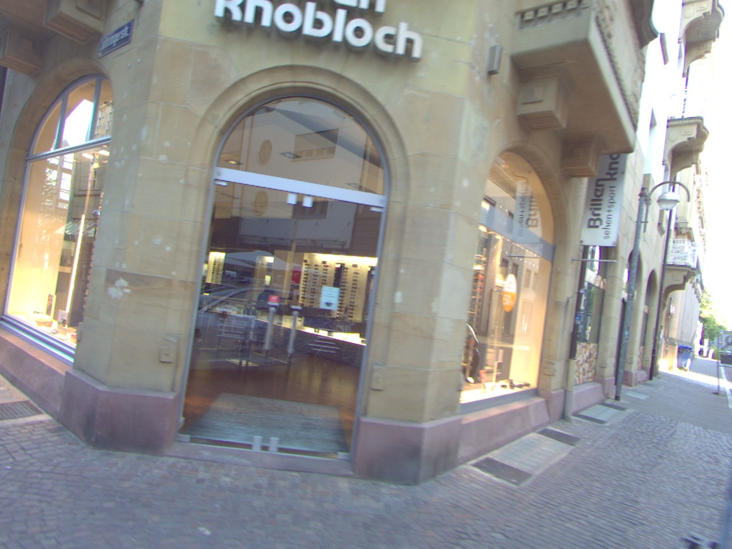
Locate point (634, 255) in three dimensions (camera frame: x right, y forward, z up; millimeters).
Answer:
(7435, 12613, 516)

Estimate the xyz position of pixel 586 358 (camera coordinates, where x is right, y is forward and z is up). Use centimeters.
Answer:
(450, 925, -166)

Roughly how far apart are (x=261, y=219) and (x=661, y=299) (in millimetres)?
14585

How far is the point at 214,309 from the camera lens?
3645mm

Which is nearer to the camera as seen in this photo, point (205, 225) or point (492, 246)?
point (205, 225)

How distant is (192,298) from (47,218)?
418cm

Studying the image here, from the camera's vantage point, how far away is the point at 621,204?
267 inches

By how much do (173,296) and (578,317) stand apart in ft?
20.3

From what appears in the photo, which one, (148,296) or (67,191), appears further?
(67,191)

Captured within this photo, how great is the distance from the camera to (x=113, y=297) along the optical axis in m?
3.54

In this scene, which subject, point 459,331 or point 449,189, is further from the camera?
point 459,331

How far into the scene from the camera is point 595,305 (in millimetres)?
10324

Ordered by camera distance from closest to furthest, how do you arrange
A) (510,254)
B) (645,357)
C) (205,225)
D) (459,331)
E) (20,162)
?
(205,225), (459,331), (20,162), (510,254), (645,357)

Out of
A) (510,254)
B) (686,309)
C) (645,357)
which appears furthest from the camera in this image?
(686,309)

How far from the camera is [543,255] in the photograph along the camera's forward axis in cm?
673

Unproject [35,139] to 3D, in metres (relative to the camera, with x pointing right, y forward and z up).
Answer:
(-4.39, 5.99, 1.72)

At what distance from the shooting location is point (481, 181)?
4257mm

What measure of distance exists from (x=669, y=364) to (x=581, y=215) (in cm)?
2154

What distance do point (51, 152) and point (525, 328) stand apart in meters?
7.41

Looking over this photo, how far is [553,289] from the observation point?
692 centimetres

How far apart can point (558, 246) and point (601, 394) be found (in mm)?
4534

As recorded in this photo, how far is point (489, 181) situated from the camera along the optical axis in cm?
440

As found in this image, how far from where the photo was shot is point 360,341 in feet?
31.4
